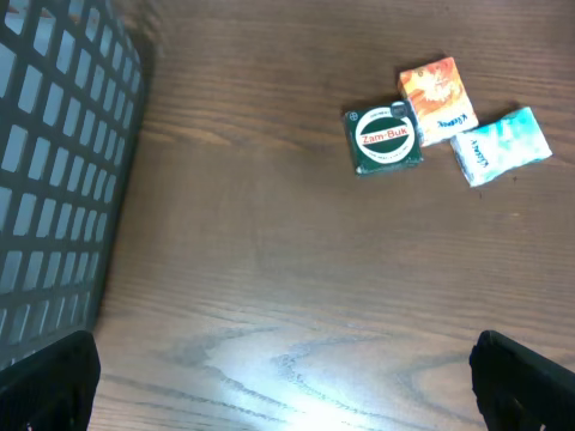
Input: Which direction of camera yaw, right or left, would take the orange packet @ (430, 83) farther from the middle of the image?
Output: left
Input: If this photo were rotated 90 degrees clockwise, would the orange packet @ (430, 83) end up nearer the top or bottom?
Output: bottom
